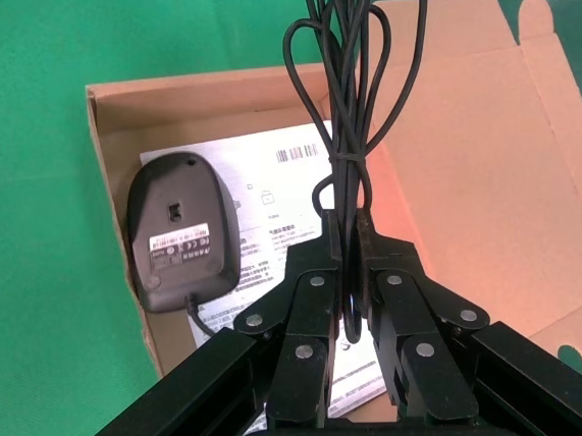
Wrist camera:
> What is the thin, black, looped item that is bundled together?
It is a bundled cable.
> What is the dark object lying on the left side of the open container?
It is a computer mouse turned upside down.
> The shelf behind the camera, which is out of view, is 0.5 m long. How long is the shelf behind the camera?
The shelf behind the camera is 0.5 m long.
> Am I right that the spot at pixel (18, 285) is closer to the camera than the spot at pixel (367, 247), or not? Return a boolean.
false
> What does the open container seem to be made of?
Brown cardboard
